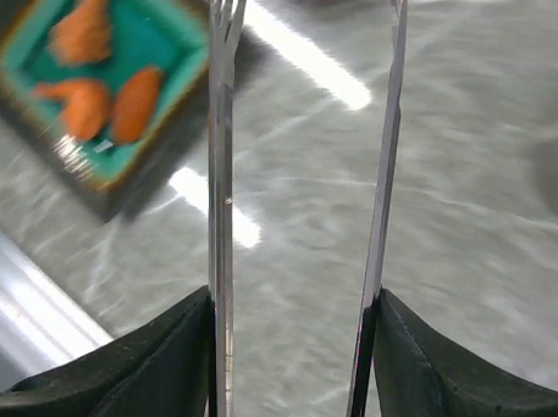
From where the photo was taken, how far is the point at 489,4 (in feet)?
1.19

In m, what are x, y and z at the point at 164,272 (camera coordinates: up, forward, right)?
(-0.058, 0.439, -0.103)

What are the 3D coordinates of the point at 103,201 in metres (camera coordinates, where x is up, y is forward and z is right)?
(0.005, 0.428, -0.152)

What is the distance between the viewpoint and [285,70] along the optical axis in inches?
15.94

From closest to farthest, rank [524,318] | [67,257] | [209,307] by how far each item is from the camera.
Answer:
[209,307] → [524,318] → [67,257]

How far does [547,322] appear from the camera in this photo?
0.35m

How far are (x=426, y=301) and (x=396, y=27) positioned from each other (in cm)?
22.0

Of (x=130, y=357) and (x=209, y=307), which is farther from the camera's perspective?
(x=209, y=307)

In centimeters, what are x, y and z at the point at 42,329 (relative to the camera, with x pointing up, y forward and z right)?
(-11.9, 47.5, -23.1)

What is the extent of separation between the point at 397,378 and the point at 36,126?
1.436 feet

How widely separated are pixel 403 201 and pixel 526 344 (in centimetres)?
14.9

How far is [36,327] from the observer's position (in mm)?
476

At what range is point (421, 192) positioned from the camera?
0.38 meters

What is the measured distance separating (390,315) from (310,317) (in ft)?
0.98

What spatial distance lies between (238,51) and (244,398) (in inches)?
11.85

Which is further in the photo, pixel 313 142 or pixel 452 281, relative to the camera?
pixel 313 142

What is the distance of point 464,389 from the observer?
0.07 metres

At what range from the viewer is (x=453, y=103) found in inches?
14.56

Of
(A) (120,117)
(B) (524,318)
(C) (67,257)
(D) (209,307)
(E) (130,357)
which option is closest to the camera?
(E) (130,357)

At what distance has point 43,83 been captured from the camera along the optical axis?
451 millimetres

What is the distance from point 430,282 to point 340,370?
4.21 inches

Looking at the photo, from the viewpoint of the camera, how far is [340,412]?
0.40 m

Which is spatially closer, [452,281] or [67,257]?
[452,281]
